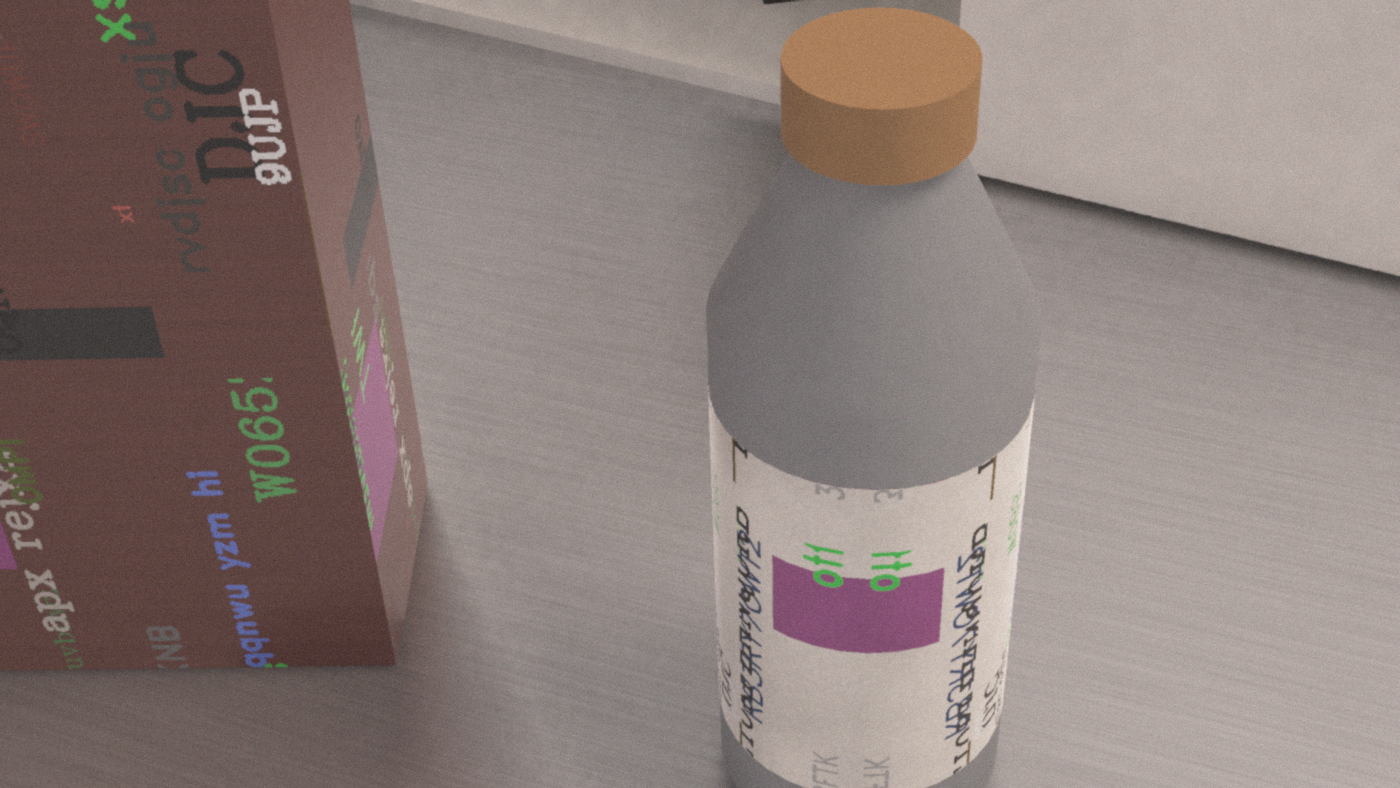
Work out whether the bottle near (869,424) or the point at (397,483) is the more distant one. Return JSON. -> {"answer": "point at (397,483)"}
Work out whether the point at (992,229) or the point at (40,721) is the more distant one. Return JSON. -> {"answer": "point at (40,721)"}
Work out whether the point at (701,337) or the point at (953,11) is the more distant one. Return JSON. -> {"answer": "point at (953,11)"}
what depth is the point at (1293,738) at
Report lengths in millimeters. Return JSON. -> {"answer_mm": 383}
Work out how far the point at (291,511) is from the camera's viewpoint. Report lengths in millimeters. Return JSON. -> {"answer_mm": 376}
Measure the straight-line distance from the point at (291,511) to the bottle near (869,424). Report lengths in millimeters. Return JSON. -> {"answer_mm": 132}
